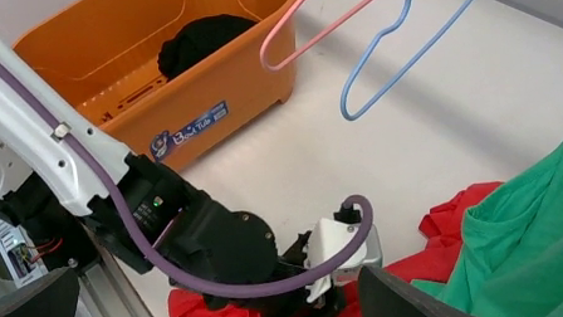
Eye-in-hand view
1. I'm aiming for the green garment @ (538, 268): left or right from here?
right
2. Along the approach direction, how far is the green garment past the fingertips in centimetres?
10.1
